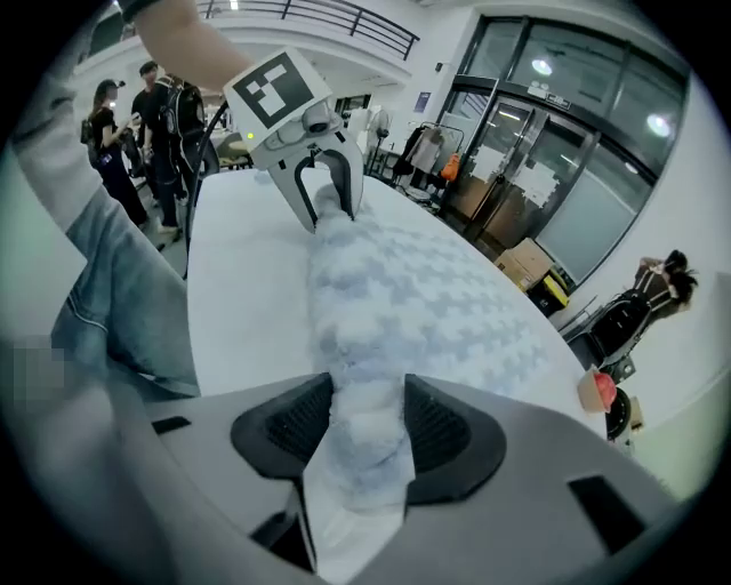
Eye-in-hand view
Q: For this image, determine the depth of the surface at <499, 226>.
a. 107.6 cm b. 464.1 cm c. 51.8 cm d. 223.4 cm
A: d. 223.4 cm
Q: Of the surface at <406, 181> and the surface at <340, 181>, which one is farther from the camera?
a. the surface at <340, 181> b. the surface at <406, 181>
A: b. the surface at <406, 181>
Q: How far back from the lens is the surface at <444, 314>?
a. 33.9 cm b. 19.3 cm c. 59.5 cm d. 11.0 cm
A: b. 19.3 cm
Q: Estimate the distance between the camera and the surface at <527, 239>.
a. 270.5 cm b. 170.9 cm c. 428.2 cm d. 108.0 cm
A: b. 170.9 cm
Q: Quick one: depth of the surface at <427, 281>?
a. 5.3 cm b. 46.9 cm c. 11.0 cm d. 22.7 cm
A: d. 22.7 cm
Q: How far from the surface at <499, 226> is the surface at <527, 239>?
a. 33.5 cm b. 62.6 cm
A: b. 62.6 cm
